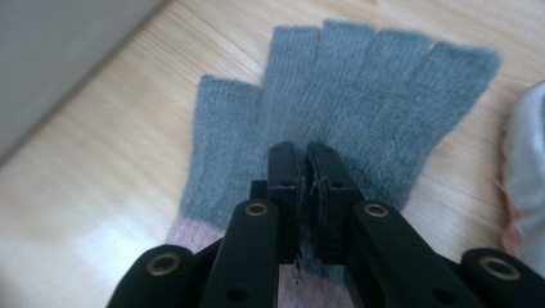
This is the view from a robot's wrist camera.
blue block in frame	no
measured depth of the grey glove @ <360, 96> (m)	0.103
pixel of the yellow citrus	not found
